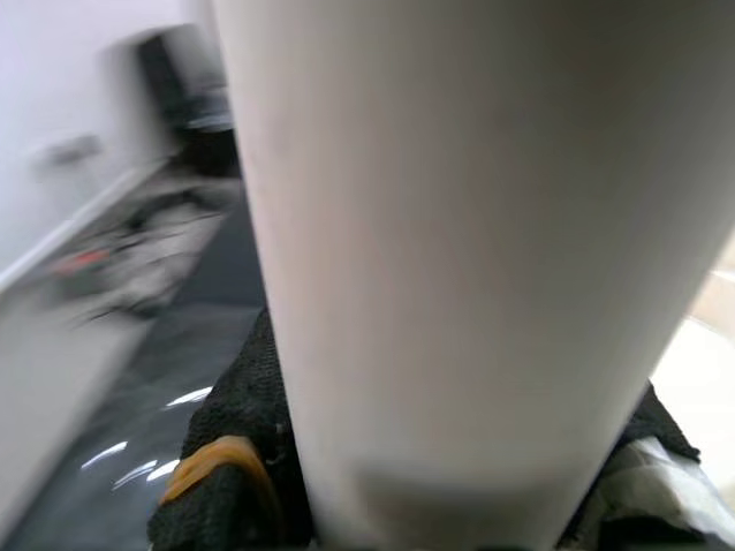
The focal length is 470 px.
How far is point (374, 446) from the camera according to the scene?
6.5 cm

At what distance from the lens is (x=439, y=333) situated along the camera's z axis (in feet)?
0.17

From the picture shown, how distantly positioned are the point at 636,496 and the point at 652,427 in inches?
0.40

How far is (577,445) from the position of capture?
63mm

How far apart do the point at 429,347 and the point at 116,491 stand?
246mm

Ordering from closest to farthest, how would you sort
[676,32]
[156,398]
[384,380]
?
[676,32] < [384,380] < [156,398]

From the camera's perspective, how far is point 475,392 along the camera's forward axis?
0.182 feet

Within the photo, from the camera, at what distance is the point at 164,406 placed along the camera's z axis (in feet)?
0.90

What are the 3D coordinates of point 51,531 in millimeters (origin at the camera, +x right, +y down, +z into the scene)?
(-148, 120, 219)

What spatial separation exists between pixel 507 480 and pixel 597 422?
0.58 inches

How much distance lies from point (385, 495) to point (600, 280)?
4.4 centimetres

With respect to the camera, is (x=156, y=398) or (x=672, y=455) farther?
(x=156, y=398)

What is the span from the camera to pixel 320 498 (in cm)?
6.7

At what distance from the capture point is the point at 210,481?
2.53 inches

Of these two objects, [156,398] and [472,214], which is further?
[156,398]

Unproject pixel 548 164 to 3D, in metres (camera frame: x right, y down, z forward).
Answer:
(0.016, -0.010, 0.040)

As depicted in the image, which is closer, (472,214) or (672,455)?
(472,214)

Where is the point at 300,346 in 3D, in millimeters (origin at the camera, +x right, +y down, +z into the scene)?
(-9, 9, 61)

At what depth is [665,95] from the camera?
38 mm

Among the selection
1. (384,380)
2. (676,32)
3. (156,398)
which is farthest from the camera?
(156,398)

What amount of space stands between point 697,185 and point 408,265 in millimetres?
28

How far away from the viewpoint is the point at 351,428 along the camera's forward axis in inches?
2.53
